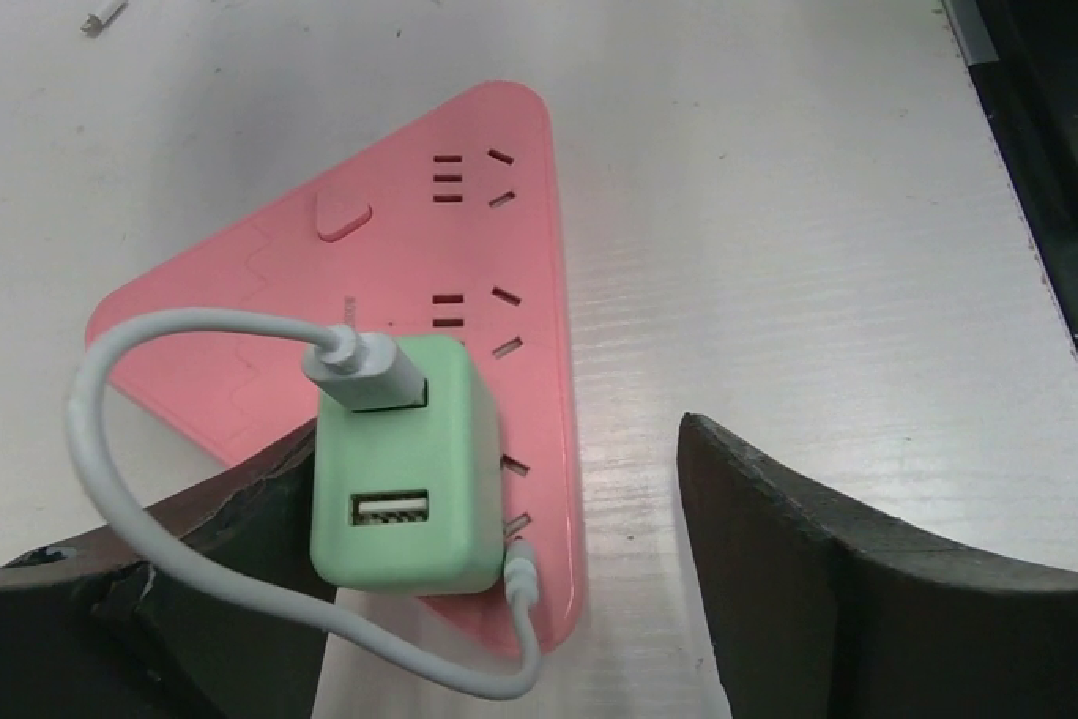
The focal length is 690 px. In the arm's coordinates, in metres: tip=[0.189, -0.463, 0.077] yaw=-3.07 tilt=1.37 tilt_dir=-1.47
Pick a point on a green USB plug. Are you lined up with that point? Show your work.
Green USB plug: at (405, 502)
Where the gripper would land if it went straight down: (530, 459)
Gap right in the picture ~ -0.013 m
Gap up in the picture ~ -0.024 m
Picture right, in the arm's axes = (cos(yaw), sin(yaw)) = (cos(-3.07), sin(-3.07)) = (-0.997, -0.072)
Picture up, in the arm's axes = (-sin(yaw), cos(yaw)) = (0.072, -0.997)
Move = gap right * picture right + gap up * picture up = -0.013 * (-0.997, -0.072) + (-0.024) * (0.072, -0.997) = (0.011, 0.025) m
Goal = tip + move = (0.189, -0.463) + (0.011, 0.025) = (0.200, -0.438) m
Distance to move = sqrt(0.011**2 + 0.025**2) = 0.027 m
Lined up (within 0.02 m)? 0.027 >= 0.02, so no
